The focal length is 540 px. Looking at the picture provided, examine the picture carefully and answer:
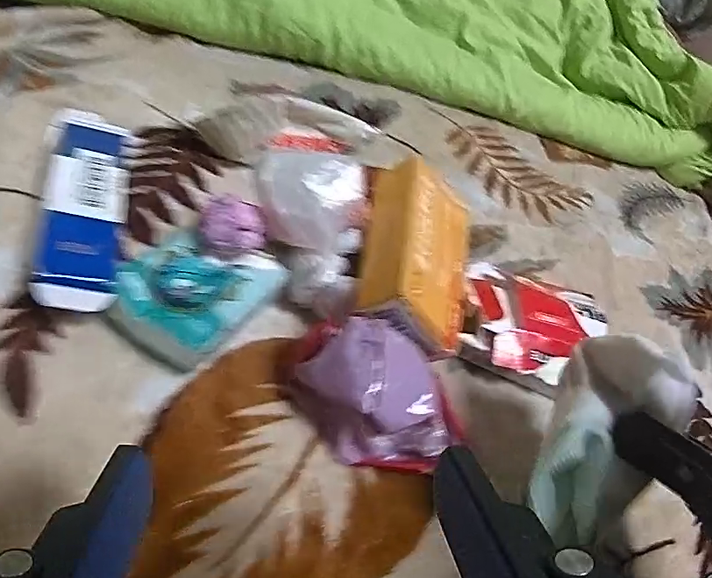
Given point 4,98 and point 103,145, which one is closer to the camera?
point 103,145

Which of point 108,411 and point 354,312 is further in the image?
point 354,312

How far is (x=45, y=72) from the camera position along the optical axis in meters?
0.329

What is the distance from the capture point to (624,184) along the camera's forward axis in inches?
22.43

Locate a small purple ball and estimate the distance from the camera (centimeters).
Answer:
(235, 224), 23.3 centimeters

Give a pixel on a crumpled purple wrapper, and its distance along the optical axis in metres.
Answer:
[378, 389], 0.196 metres

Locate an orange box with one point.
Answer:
(417,253)

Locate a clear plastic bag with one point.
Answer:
[312,188]

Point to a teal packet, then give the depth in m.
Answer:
[198, 293], 0.217 m

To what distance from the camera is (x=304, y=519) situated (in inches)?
7.13

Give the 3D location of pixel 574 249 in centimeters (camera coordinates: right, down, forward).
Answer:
(17.0, -3.1, 39.2)

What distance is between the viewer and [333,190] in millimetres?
241

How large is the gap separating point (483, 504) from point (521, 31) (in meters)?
0.653

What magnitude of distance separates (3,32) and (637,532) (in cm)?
57.3

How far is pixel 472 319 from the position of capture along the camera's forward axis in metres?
0.261

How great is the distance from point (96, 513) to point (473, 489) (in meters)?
0.069

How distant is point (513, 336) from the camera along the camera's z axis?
26.4 centimetres

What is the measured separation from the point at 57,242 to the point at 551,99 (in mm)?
529

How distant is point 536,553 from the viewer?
7.4cm

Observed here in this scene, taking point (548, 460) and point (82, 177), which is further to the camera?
point (82, 177)

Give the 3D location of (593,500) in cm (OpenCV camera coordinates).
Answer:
(8.7, 7.3, 16.8)

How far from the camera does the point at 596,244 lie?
401mm
